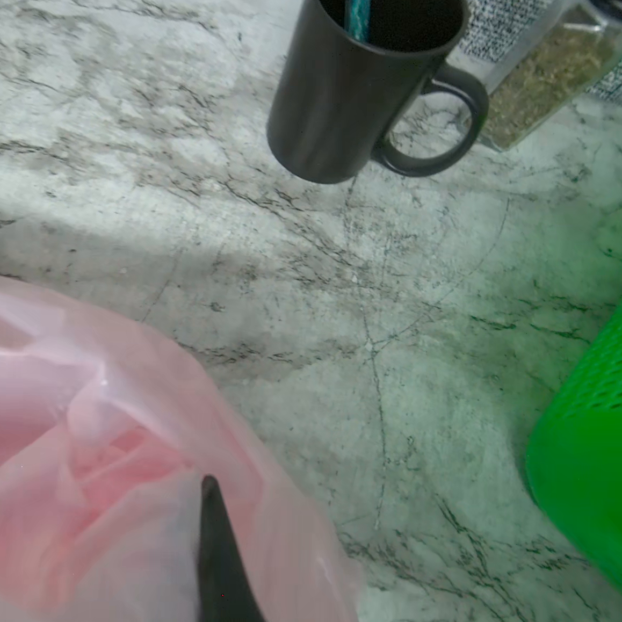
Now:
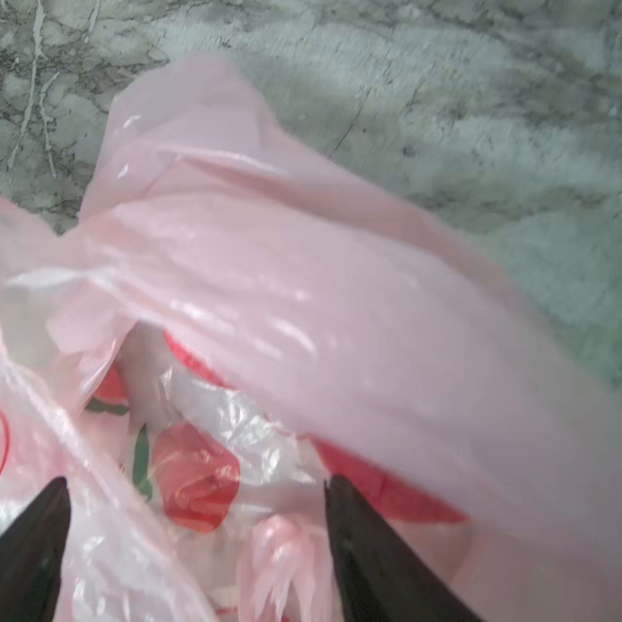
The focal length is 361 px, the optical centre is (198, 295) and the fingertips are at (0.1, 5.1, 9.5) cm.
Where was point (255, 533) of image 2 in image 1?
out of view
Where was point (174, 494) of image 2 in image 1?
out of view
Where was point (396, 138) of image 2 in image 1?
[205, 294]
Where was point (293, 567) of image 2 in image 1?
out of view
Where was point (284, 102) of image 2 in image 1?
[107, 255]
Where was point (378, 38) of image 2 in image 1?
[188, 205]
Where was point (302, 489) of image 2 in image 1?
out of view
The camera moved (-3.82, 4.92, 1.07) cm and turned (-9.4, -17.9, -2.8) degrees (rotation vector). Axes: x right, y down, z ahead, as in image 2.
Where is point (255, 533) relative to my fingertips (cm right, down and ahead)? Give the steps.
In image 1: out of view, so can't triangulate
Estimated depth: about 17.7 cm
Right of the camera: about 2.8 cm
Down from the camera: about 10.9 cm
Offset = (right, down, depth) - fingertips = (2.8, 10.9, 17.7) - (0.1, 5.1, 9.5) = (2.7, 5.8, 8.2) cm
Is that point where the fingertips would close? no
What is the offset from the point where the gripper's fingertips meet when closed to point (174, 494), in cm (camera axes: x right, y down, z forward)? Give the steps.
In image 1: out of view, so can't triangulate
Estimated depth: about 19.2 cm
Right of the camera: about -1.3 cm
Down from the camera: about 9.9 cm
Offset = (right, down, depth) - fingertips = (-1.3, 9.9, 19.2) - (0.1, 5.1, 9.5) = (-1.4, 4.8, 9.7) cm
Is that point where the fingertips would close? no
